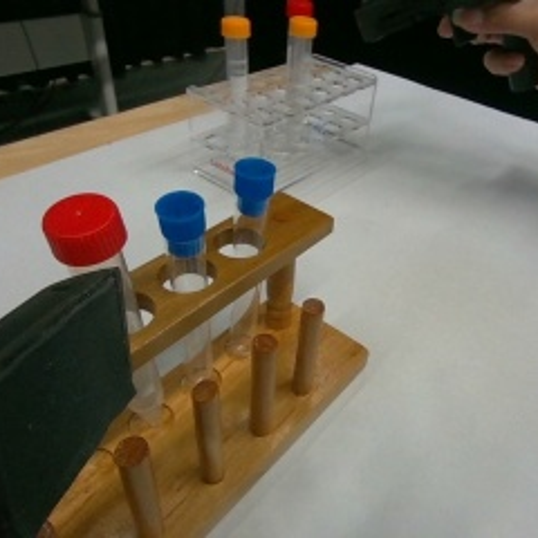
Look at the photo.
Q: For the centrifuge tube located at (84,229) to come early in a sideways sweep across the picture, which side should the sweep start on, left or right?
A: left
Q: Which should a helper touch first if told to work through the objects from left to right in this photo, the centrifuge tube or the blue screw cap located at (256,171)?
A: the centrifuge tube
